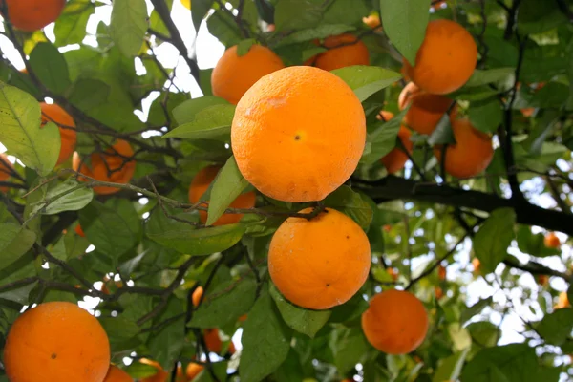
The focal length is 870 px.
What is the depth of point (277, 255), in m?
0.61
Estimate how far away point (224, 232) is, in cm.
61.8
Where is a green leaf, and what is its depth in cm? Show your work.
Position in the image: (192, 235)
Opposite edges: (146, 230), (238, 241)
Span in pixels = √((238 - 146)² + (241 - 230)²) = 93 px
Real span ≈ 6.5 cm
Depth = focal length · real span / span in pixels = 870 · 6.5 / 93 = 60.8 cm
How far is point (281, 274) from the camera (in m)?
0.62
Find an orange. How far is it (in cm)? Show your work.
Position in the image: (298, 134)
Opposite edges: (256, 187), (342, 80)
Span in pixels = √((342 - 256)² + (187 - 80)²) = 137 px
Real span ≈ 8.1 cm
Depth = focal length · real span / span in pixels = 870 · 8.1 / 137 = 51.4 cm
